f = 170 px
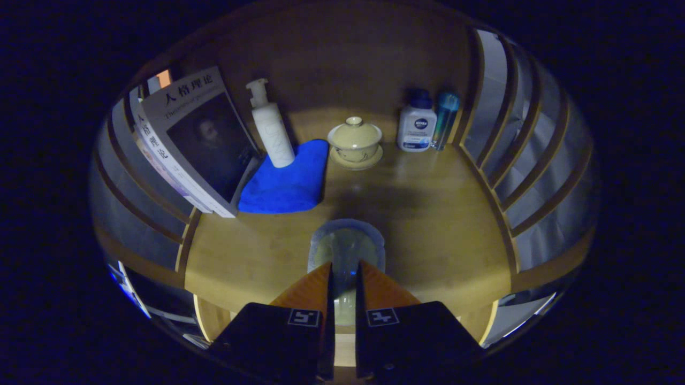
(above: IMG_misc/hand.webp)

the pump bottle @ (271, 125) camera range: 232mm
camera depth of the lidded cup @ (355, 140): 229mm
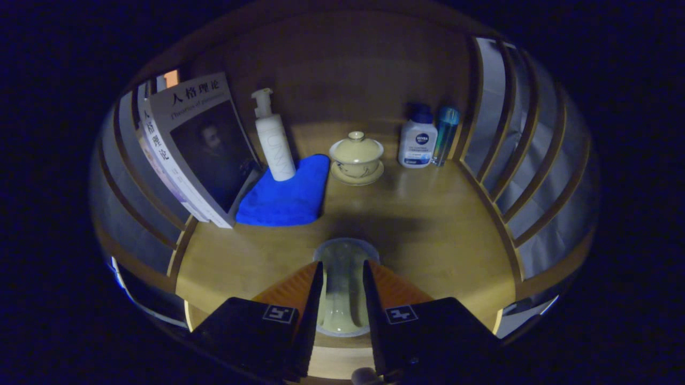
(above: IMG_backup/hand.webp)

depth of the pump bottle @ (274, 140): 246mm
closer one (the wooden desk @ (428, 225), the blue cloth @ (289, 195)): the wooden desk
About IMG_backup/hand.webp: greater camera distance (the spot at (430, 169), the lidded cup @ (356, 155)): the spot at (430, 169)
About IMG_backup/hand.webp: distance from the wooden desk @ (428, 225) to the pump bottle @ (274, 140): 271mm
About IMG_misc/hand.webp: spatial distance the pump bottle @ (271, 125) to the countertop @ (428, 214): 277mm
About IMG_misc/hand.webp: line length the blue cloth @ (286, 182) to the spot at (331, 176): 72mm
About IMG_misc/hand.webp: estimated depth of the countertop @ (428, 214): 215mm
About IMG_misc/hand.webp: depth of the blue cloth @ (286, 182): 249mm
